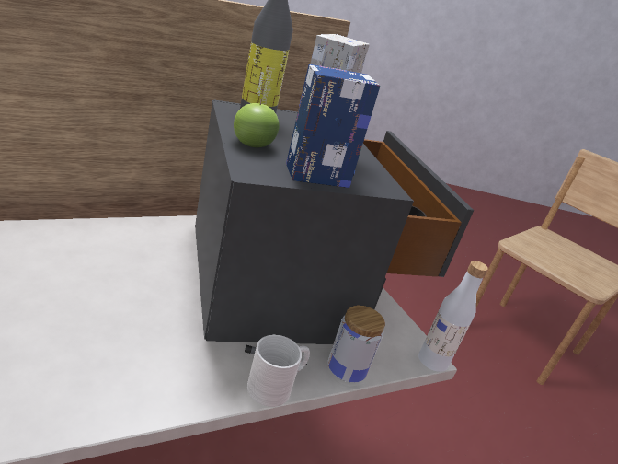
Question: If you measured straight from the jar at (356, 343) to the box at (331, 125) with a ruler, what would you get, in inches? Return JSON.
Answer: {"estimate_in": 14}

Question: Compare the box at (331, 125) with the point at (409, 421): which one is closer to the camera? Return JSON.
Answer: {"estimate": "box at (331, 125)"}

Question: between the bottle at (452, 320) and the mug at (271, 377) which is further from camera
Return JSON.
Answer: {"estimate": "bottle"}

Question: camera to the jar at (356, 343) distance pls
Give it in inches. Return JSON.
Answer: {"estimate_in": 34}

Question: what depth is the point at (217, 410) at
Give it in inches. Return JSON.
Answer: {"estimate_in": 31}

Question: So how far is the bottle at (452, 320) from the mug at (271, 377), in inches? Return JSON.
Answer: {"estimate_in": 14}

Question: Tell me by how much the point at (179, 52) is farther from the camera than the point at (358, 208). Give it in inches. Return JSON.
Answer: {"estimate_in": 12}

